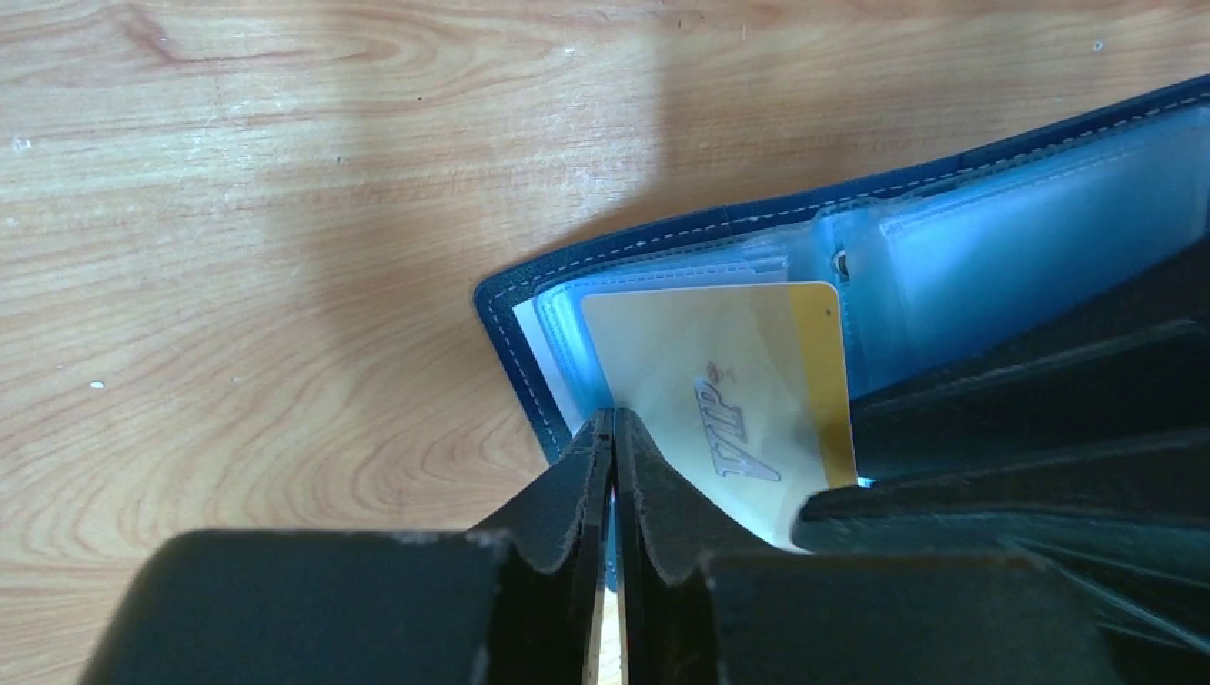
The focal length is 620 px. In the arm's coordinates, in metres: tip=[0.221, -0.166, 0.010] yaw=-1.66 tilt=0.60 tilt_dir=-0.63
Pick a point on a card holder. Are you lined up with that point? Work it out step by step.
Card holder: at (963, 249)
Spot straight below the gripper: (600, 407)
Error right in the picture ~ 0.055 m
Error up in the picture ~ 0.048 m
Picture right, in the arm's axes = (cos(yaw), sin(yaw)) = (cos(-1.66), sin(-1.66)) = (-0.089, -0.996)
Picture up, in the arm's axes = (-sin(yaw), cos(yaw)) = (0.996, -0.089)
Move = error right * picture right + error up * picture up = 0.055 * (-0.089, -0.996) + 0.048 * (0.996, -0.089) = (0.043, -0.059) m
New position = tip + move = (0.221, -0.166) + (0.043, -0.059) = (0.264, -0.225) m
Length of the move = sqrt(0.043**2 + (-0.059)**2) = 0.073 m
Lined up (within 0.02 m)? 0.073 >= 0.02, so no
